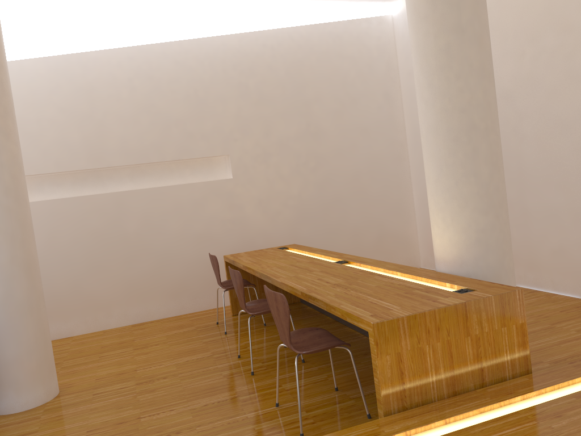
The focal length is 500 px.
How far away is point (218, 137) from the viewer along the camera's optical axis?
216 inches

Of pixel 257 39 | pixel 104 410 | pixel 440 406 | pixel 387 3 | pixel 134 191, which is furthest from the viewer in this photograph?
pixel 387 3

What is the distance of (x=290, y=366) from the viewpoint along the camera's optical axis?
339 cm

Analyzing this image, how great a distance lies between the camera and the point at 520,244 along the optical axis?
4652 millimetres

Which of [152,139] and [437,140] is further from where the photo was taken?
[152,139]

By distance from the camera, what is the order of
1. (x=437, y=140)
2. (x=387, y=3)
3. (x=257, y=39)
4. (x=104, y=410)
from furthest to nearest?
(x=387, y=3) > (x=257, y=39) > (x=104, y=410) > (x=437, y=140)

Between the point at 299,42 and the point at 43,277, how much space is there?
371 cm

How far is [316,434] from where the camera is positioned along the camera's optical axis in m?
2.41

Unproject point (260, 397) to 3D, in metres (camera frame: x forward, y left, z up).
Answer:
(2.93, 0.18, -1.05)

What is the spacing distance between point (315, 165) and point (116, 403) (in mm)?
3508

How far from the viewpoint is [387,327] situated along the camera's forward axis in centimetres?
204

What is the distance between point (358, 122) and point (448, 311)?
13.7 ft

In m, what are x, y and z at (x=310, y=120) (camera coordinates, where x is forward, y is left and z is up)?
(5.81, -0.23, 1.12)

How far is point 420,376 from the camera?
2.09 meters

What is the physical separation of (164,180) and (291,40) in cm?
214

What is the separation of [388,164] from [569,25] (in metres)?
2.60

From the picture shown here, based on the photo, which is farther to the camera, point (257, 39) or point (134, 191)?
point (257, 39)

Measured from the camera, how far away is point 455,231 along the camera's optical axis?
108 inches

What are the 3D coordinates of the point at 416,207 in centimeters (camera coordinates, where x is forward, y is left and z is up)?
(622, -155, 13)

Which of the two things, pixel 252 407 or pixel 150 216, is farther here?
pixel 150 216

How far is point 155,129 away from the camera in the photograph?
5.27m

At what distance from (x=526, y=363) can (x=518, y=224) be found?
266 cm

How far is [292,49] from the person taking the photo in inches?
225
